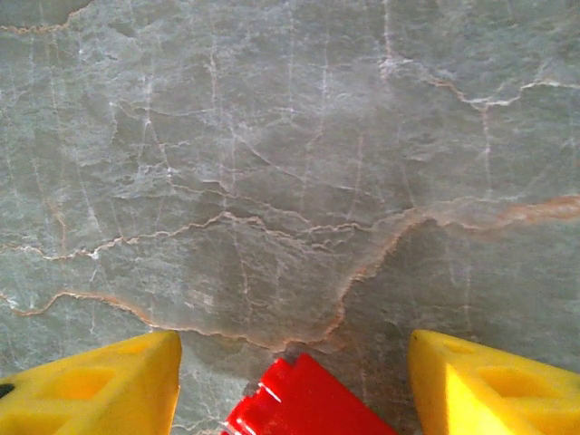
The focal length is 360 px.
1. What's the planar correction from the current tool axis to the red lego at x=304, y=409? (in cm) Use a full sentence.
To center the red lego at x=304, y=409 on the tool axis, the gripper moves 0.2 cm right and 1.0 cm down.
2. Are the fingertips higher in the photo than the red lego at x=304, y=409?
Yes.
